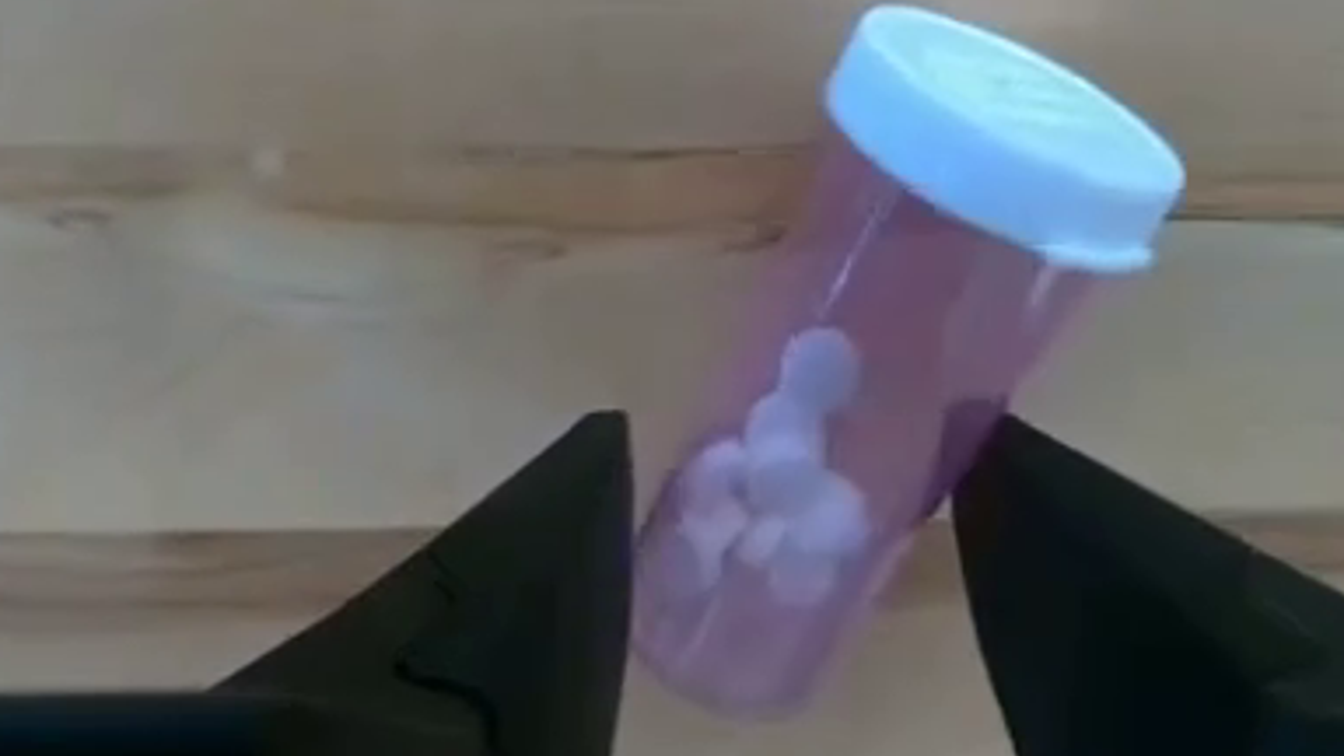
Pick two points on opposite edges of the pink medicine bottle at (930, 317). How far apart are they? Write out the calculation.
Actual span ≈ 6.7 cm
Opposite edges: (769, 711), (1038, 54)
Span in the image = √((1038 − 769)² + (711 − 54)²) = 710 px
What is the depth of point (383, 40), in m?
0.097
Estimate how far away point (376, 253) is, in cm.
10.7
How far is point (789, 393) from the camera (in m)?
0.099
